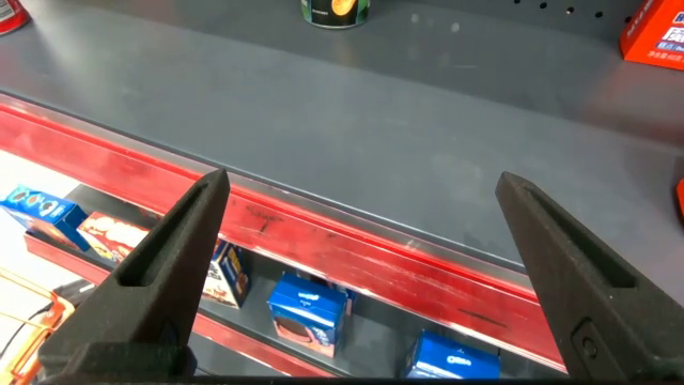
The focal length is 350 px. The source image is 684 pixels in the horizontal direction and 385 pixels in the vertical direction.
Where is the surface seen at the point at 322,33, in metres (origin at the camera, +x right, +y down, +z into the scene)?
(-0.015, -0.135, 0.297)

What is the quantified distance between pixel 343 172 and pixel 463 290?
0.088 meters

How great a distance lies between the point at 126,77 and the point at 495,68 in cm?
27.4

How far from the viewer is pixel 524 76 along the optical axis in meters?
0.264

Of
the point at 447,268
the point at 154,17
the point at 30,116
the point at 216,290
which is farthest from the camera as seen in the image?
the point at 216,290

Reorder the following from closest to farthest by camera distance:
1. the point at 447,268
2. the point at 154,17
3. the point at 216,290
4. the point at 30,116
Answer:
1. the point at 447,268
2. the point at 30,116
3. the point at 154,17
4. the point at 216,290

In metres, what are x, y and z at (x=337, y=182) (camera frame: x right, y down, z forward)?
(-0.002, -0.006, 0.196)

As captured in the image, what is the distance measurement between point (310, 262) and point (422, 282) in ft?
0.205

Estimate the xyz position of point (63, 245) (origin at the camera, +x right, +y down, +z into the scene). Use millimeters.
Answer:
(-474, 89, 604)

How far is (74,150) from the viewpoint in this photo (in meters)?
0.228

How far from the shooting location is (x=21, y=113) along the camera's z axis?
0.228 meters

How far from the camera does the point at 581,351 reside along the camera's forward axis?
0.081 metres

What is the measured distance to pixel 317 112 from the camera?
0.764 ft

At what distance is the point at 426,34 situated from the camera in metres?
0.299

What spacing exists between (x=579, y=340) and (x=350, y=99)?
19.4cm

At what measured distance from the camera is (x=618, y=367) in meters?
0.069

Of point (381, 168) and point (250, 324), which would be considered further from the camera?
point (250, 324)

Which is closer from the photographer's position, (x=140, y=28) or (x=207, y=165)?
(x=207, y=165)

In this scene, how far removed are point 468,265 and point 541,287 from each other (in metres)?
0.074

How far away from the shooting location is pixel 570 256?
8.5 centimetres

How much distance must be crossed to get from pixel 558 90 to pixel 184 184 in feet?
0.868

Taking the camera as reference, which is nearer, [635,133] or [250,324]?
[635,133]

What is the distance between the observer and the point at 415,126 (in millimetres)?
227
